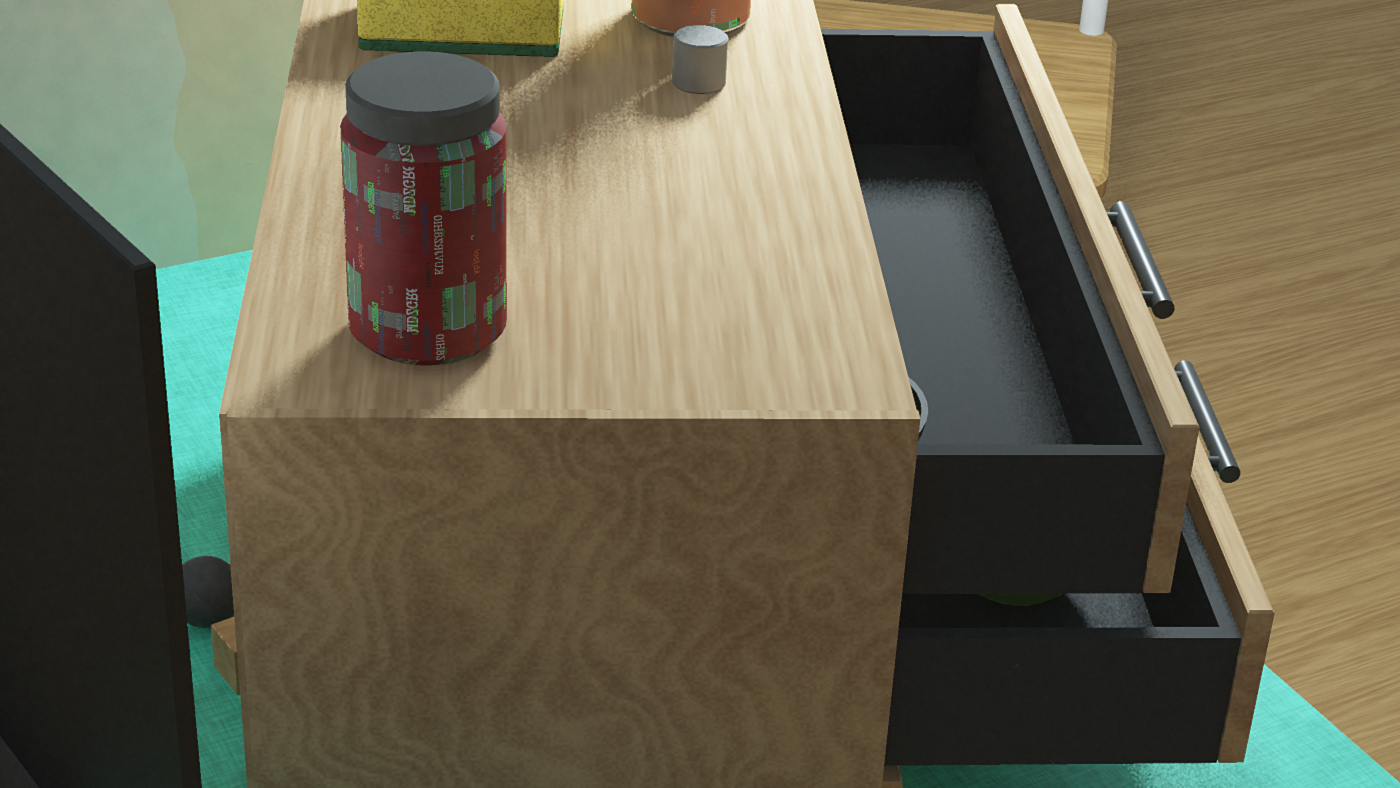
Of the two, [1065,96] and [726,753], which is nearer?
[726,753]

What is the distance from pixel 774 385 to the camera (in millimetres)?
1011

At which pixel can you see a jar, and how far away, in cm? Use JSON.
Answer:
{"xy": [425, 207], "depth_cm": 96.8}

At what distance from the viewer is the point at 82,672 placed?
100.3 cm

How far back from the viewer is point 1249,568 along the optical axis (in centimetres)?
109.6

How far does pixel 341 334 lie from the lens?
1.033 meters

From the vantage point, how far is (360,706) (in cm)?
105.4

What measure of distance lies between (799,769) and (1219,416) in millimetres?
1934

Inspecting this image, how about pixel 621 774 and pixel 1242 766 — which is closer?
pixel 621 774

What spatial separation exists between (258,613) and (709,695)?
0.653 ft

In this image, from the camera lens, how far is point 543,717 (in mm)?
1064

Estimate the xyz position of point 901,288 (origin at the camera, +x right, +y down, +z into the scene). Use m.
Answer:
(0.107, -0.056, 1.281)

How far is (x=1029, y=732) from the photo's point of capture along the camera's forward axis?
110.0 centimetres

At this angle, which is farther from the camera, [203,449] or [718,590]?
[203,449]

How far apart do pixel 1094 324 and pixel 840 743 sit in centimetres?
22.6

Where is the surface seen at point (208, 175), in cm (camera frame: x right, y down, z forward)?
(-33.9, -15.1, 166.5)

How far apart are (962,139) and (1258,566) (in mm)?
1358

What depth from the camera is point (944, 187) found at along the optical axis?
4.542 feet
